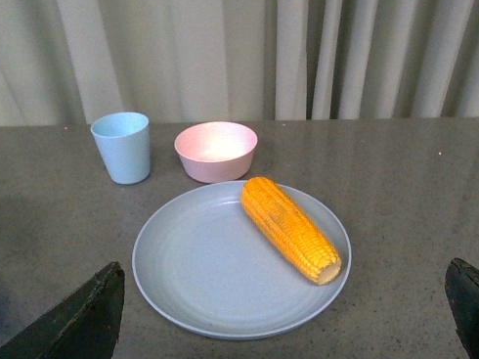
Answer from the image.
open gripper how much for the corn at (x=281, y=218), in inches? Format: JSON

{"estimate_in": 1.8}

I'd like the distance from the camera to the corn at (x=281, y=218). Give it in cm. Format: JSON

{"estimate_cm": 41.7}

